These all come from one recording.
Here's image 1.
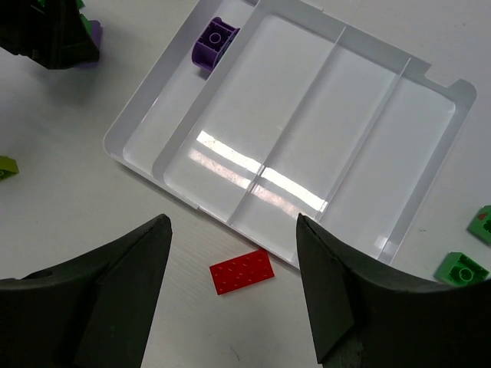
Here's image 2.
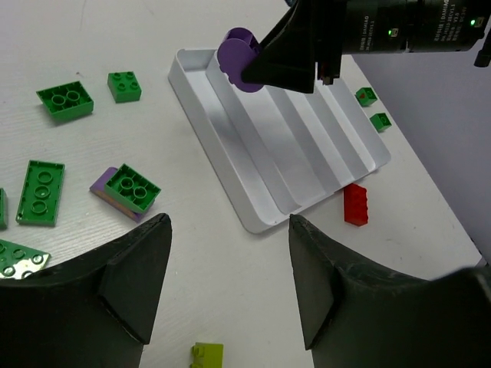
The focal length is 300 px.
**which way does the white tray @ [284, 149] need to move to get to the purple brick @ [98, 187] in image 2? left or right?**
left

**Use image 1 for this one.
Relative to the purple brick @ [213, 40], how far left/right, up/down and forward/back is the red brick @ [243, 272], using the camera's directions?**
3.4 centimetres to the right, 26.2 centimetres down and 2.8 centimetres back

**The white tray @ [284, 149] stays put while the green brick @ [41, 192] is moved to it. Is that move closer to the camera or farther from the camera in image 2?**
farther

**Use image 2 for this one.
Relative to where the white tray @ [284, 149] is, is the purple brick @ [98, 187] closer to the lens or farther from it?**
closer

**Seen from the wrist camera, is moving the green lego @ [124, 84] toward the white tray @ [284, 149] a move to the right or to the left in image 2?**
right

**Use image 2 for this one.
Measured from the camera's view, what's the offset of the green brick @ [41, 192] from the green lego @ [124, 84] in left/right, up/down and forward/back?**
5.5 centimetres to the left, 13.2 centimetres down and 7.2 centimetres back

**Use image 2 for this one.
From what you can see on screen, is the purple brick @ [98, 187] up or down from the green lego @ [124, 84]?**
down

